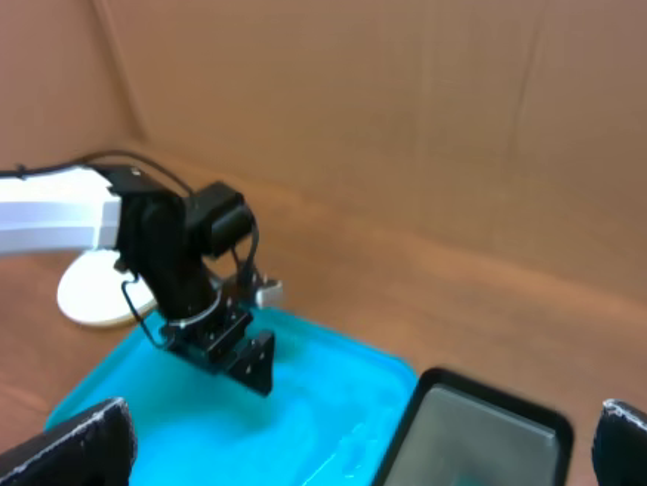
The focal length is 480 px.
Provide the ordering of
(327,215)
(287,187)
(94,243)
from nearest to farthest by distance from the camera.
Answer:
(94,243) < (327,215) < (287,187)

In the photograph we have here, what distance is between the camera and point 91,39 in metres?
1.04

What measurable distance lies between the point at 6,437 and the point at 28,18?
2.473 ft

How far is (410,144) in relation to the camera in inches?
29.69

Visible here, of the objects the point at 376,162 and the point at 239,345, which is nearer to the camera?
the point at 239,345

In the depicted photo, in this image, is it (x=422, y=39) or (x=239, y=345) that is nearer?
(x=239, y=345)

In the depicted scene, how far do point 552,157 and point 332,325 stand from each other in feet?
1.29

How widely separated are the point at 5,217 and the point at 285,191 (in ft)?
2.09

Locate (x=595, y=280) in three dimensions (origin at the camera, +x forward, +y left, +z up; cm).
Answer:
(70.8, -42.2, -5.8)

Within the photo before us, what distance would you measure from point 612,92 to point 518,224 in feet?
0.79

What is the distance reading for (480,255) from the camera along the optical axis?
78.7 centimetres

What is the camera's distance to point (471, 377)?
24.63 inches

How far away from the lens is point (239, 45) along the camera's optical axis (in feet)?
2.73

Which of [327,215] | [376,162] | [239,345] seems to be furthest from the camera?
[327,215]

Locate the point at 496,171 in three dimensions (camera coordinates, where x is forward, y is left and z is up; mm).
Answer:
(696, -258, 107)

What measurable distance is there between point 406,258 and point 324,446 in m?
0.34

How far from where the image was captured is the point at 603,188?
2.039ft

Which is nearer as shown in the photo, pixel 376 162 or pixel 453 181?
pixel 453 181

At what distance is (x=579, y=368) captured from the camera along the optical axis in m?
0.62

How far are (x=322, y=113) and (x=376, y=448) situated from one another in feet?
1.74

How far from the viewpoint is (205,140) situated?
1.04m

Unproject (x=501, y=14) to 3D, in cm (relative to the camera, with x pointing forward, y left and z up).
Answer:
(56.9, -21.7, 27.8)

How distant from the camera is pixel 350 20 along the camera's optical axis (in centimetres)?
68.7
